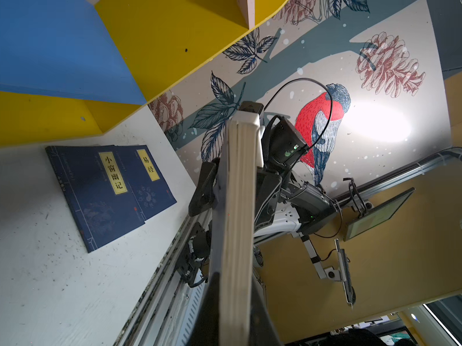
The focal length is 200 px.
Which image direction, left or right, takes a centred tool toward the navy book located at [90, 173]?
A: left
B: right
A: left
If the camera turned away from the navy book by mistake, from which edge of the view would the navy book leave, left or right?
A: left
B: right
A: left
